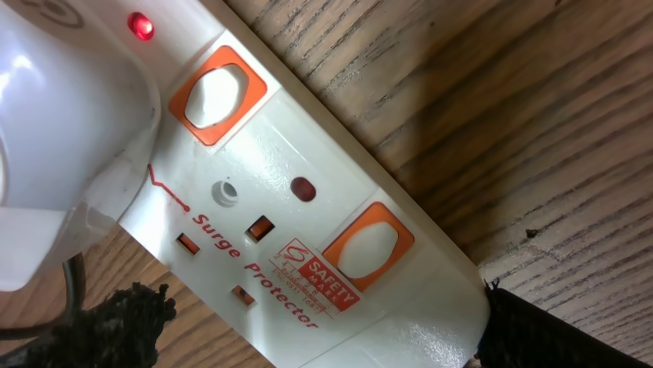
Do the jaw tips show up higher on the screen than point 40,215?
No.

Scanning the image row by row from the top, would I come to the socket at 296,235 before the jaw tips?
Yes.

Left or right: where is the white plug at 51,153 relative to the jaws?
Left, no doubt.

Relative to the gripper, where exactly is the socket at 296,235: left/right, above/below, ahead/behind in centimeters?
The move is 1cm to the left, 2cm up and 0cm forward.

